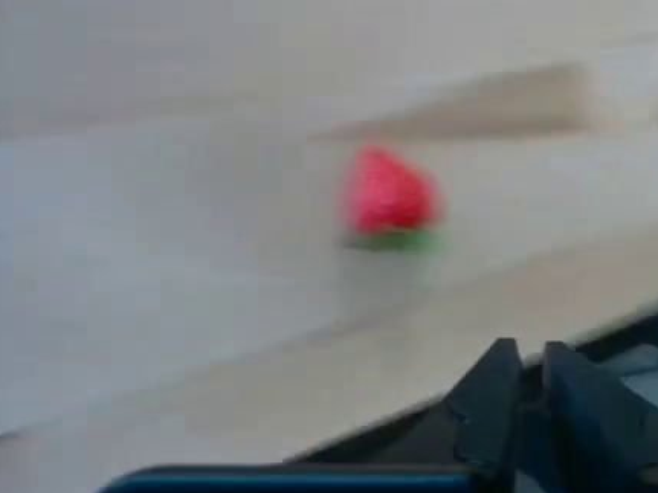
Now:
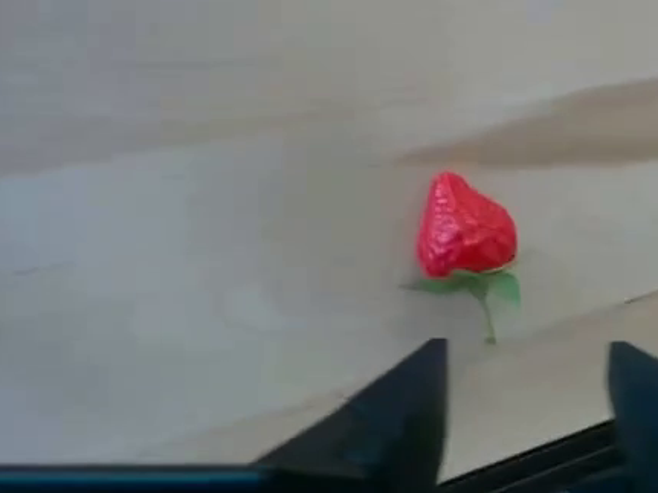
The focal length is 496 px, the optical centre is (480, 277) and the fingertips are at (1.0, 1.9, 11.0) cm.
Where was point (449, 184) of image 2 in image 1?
[374, 159]
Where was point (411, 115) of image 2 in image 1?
[339, 97]
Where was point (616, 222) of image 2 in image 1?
[521, 188]
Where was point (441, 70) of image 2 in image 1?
[364, 58]
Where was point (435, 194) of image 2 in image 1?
[363, 165]
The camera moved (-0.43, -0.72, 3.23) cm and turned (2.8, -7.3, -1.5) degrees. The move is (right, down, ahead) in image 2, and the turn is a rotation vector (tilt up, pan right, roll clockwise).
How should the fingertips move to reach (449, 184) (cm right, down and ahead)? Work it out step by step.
Same point in image 1: (374, 159)
Lens distortion: small
Corrected for the turn = (374, 159) rotated by (-2.8, 7.3, 1.5) degrees = (442, 184)
Parallax in x = 442 - 449 = -7 px, too small to triangulate
Depth by eye: about 15.7 cm
Right of the camera = (x - centre x) * depth / focal length = (449 - 480) * 15.7 / 496 = -1.0 cm
Down from the camera = (y - centre y) * depth / focal length = (184 - 277) * 15.7 / 496 = -2.9 cm
From the fingertips = (right, down, depth) - fingertips = (-1.0, -2.9, 15.7) - (1.0, 1.9, 11.0) = (-2.0, -4.8, 4.7) cm
Would the fingertips close on that exact spot? no
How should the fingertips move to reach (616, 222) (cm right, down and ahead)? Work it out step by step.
Same point in image 1: (521, 188)
Lens distortion: small
Corrected for the turn = (521, 188) rotated by (-2.8, 7.3, 1.5) degrees = (587, 213)
Parallax in x = 587 - 616 = -29 px
Pixels from centre = 587 - 480 = 107 px
Depth = (focal length * move right - pixels from centre * move ahead) / parallax = (496 * (-0.43) - 107 * 3.23) / (-29) = (-213.28 - 345.61) / (-29) = -558.89 / (-29) = 19.3 cm
Right of the camera = (x - centre x) * depth / focal length = (616 - 480) * 19.3 / 496 = 5.3 cm
Down from the camera = (y - centre y) * depth / focal length = (222 - 277) * 19.3 / 496 = -2.1 cm
From the fingertips = (right, down, depth) - fingertips = (5.3, -2.1, 19.3) - (1.0, 1.9, 11.0) = (4.3, -4.0, 8.3) cm
Would the fingertips close on that exact spot? no
